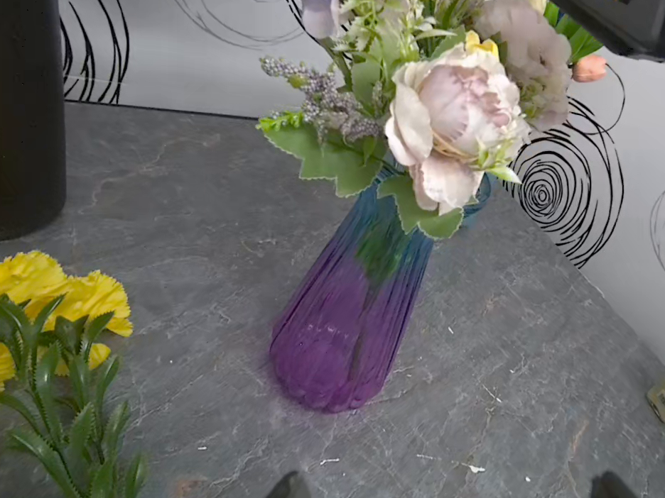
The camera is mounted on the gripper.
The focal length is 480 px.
**How much distance separates the camera from the surface at [496, 118]?
A. 7in
B. 5in
C. 10in
D. 3in**
A

**What is the direct line distance between the surface at [204, 227] and the surface at [555, 151]?
A. 178in
B. 92in
C. 25in
D. 47in**
C

**Figure out whether the surface at [312, 404] or the surface at [555, 151] is nearer the camera.
A. the surface at [312, 404]
B. the surface at [555, 151]**
A

**Report the point-to-point distance between the surface at [496, 118] and the surface at [504, 325].
A. 10in
B. 17in
C. 29in
D. 48in**
B

